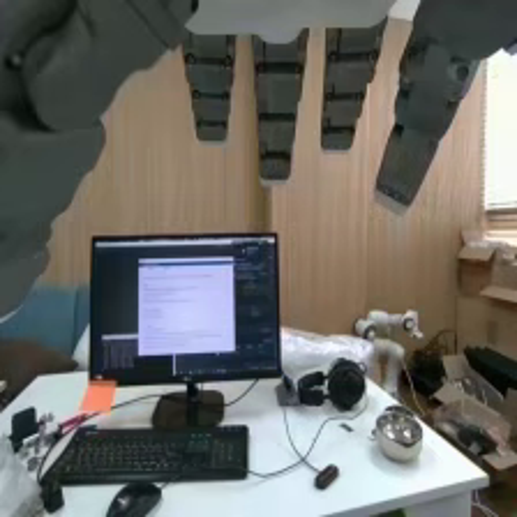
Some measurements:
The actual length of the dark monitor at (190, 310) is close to 536 mm.
